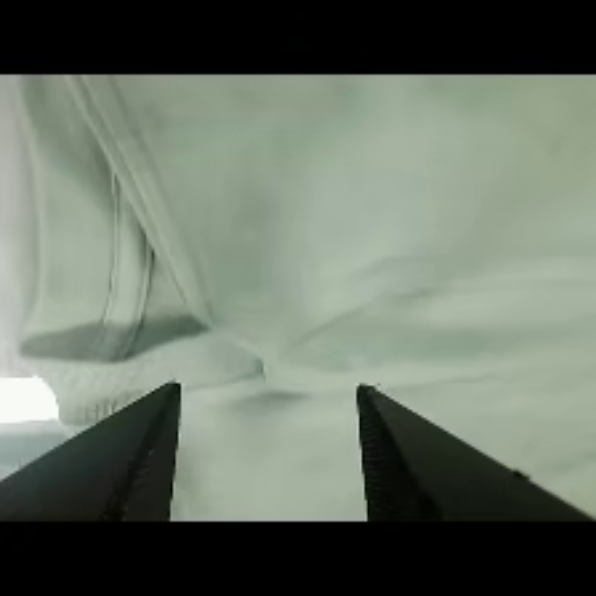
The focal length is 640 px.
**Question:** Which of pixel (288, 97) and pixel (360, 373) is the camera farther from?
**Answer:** Pixel (360, 373).

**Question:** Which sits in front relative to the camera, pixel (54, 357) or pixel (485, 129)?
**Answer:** Pixel (485, 129).

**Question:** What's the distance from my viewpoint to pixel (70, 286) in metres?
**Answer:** 0.201 m.

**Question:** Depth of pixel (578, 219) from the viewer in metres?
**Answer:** 0.196 m.

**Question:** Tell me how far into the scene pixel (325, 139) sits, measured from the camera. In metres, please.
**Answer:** 0.179 m.

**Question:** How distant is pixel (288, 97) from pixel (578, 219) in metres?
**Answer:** 0.097 m.

